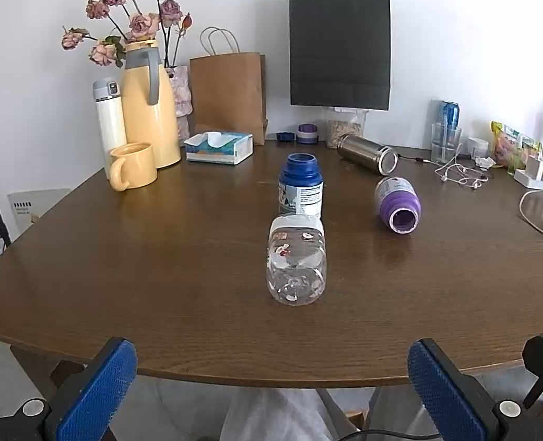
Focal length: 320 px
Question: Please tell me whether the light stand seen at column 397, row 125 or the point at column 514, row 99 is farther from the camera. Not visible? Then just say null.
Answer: null

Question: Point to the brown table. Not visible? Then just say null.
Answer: column 179, row 280

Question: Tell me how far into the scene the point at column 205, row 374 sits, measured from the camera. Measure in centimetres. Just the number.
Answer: 24.7

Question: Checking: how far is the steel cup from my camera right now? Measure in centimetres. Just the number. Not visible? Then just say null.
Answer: 67.9

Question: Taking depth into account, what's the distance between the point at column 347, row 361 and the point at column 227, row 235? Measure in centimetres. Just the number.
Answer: 25.3

